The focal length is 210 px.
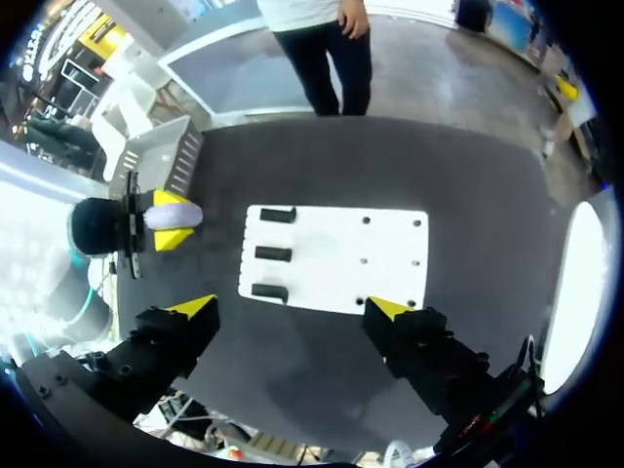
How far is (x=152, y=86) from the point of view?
1192 millimetres

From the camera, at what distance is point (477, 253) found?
0.240m

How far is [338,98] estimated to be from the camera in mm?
1003

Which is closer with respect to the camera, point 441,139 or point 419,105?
point 441,139

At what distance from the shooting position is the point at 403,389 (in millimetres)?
233

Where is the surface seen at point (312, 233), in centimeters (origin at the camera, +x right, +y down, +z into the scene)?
(1.9, 0.9, 31.5)

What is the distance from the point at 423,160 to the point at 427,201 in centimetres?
7.3

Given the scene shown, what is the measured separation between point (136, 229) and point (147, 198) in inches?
1.92

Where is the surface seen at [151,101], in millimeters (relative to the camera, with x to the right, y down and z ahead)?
(-1237, -1053, 1144)

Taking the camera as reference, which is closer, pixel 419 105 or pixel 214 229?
pixel 214 229

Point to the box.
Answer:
(168, 157)

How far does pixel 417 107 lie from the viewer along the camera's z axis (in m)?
0.993

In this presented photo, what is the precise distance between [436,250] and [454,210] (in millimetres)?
75

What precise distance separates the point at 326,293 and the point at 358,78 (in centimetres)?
76.3

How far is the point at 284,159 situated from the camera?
35.5 centimetres

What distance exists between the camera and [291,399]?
27.9cm

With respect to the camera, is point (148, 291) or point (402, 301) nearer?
point (402, 301)

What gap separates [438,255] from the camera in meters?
0.261
